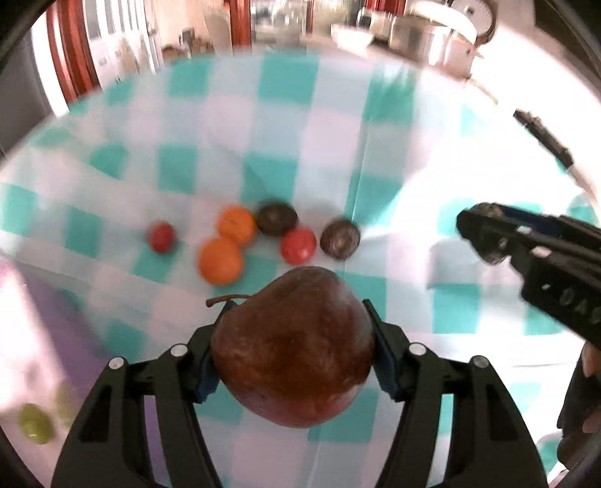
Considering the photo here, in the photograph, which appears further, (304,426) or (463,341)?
(463,341)

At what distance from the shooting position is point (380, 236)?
228 mm

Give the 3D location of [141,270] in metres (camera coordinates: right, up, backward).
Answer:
(-0.172, -0.025, -0.208)

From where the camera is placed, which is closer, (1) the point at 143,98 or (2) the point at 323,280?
(2) the point at 323,280

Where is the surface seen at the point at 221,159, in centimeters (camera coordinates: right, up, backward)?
(-7.5, 8.4, -20.0)

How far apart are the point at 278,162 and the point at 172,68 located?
0.159 meters

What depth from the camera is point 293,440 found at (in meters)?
0.141

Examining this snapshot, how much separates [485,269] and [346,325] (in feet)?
0.713

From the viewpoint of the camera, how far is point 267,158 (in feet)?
0.656

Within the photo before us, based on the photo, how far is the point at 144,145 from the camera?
18.9 centimetres

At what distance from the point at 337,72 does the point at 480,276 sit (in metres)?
0.251

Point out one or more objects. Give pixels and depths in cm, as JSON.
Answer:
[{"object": "teal-and-white checked cloth", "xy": [262, 112], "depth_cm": 18.1}, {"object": "large red-brown pear", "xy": [293, 353], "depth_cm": 6.7}]

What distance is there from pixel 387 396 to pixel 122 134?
1.248ft

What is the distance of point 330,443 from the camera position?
13.9cm

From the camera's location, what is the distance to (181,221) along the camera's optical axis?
0.222 metres

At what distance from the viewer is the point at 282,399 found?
0.211 feet

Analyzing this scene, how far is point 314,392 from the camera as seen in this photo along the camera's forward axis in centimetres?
6.5

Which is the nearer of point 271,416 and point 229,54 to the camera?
point 271,416
